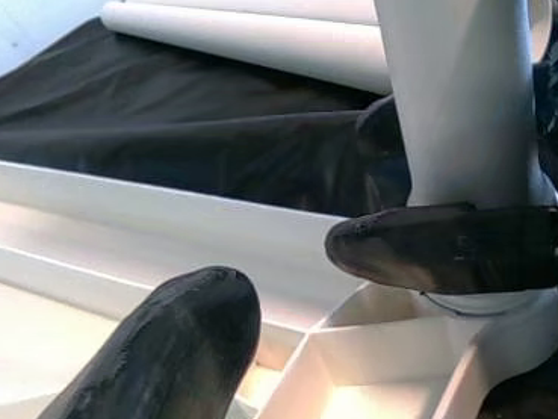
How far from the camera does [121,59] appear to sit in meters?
0.489

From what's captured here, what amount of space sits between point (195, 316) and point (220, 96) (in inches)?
12.38

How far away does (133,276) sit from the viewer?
0.866ft

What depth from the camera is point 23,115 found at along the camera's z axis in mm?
458

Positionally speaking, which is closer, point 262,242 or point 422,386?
point 422,386

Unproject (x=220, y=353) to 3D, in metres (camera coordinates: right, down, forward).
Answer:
(-0.008, 0.020, 0.087)

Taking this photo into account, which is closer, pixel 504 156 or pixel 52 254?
pixel 504 156

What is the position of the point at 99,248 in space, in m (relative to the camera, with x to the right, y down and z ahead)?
(-0.078, 0.018, 0.287)

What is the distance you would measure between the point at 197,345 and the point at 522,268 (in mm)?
98

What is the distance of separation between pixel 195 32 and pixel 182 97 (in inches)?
2.69

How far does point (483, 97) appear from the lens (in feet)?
0.473

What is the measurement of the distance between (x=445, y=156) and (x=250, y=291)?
3.06 inches

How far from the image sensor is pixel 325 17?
362mm

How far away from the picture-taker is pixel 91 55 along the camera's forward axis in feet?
1.696

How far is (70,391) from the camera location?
6.8 centimetres

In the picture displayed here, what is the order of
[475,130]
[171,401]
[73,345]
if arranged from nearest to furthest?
[171,401] < [475,130] < [73,345]

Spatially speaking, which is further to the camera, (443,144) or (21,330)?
(21,330)

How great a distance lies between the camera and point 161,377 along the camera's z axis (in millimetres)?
69

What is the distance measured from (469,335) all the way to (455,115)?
6.2 cm

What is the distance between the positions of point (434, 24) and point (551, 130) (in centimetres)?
3.6

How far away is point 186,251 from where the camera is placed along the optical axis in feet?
0.872

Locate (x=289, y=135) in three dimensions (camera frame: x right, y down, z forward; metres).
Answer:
(0.006, -0.035, 0.297)

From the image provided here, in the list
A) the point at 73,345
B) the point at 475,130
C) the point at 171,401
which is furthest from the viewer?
the point at 73,345
